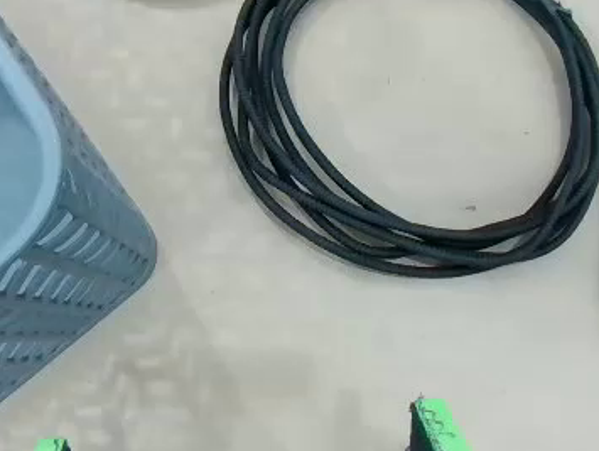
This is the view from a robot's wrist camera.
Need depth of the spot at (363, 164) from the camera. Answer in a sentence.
From the viewpoint of this photo, the spot at (363, 164) is 10.2 inches away.
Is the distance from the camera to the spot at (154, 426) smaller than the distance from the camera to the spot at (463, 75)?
yes
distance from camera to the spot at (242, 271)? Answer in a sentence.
The range from the camera to the spot at (242, 271) is 9.8 inches.
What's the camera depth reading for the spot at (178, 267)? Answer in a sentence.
The depth of the spot at (178, 267) is 9.7 inches.
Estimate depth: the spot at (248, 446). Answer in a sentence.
The spot at (248, 446) has a depth from the camera of 9.2 inches.
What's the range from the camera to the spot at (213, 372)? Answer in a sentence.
Seen from the camera, the spot at (213, 372) lies at a depth of 9.4 inches.
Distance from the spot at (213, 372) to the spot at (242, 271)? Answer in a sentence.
The actual distance between the spot at (242, 271) and the spot at (213, 372) is close to 1.7 inches.
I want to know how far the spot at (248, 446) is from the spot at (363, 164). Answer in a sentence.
distance from the spot at (248, 446) to the spot at (363, 164) is roughly 5.0 inches
